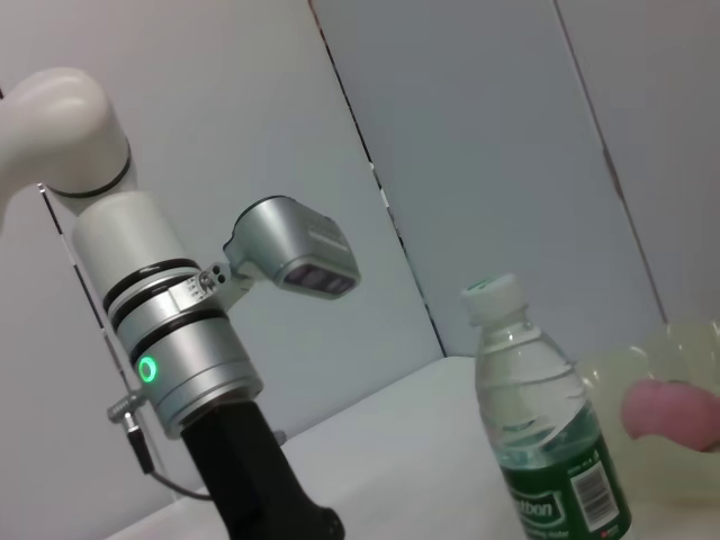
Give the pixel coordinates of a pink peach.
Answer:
[674,413]

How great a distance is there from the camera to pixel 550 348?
37.3cm

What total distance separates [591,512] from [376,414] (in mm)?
486

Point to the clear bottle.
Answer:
[542,440]

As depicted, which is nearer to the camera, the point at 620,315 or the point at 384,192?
the point at 620,315

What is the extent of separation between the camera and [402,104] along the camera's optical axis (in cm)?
83.6

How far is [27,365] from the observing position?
77.2cm

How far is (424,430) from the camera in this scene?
72.0 cm

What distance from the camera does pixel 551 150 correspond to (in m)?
0.65

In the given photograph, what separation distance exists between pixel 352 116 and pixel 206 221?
0.25 meters

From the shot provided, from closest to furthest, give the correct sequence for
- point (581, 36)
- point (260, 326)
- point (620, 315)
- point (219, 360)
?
point (219, 360) → point (581, 36) → point (620, 315) → point (260, 326)

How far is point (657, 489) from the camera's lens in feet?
1.42

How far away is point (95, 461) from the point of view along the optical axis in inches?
31.25

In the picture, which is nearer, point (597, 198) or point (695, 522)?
point (695, 522)

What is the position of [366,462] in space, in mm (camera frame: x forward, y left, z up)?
(693, 2, -194)

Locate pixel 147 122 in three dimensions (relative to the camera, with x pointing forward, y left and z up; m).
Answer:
(0.838, 0.269, 0.183)

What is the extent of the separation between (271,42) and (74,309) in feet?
1.39

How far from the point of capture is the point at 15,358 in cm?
76.7

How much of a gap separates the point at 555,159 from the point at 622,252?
10.9 centimetres
